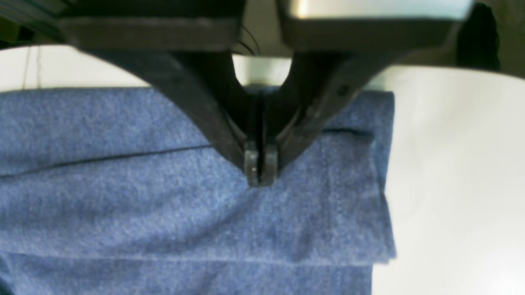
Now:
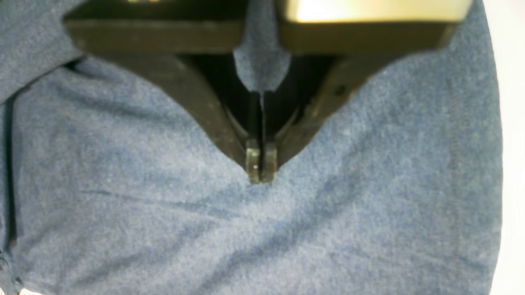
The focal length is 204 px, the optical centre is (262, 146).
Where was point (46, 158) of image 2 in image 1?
out of view
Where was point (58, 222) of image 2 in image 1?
out of view
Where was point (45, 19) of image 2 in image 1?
out of view
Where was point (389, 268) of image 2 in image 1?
out of view
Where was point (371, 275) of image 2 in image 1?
out of view
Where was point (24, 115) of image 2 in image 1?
out of view
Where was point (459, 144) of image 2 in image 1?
out of view
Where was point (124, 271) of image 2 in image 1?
out of view
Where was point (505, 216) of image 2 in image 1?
out of view
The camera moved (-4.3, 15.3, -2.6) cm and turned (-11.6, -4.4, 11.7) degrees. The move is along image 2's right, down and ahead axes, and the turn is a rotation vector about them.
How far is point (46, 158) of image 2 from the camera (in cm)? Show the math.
Match in image 1: out of view, so can't triangulate
Depth by eye ≈ 18.3 cm
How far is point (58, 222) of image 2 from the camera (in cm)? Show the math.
Match in image 1: out of view, so can't triangulate
Depth by eye ≈ 18.8 cm
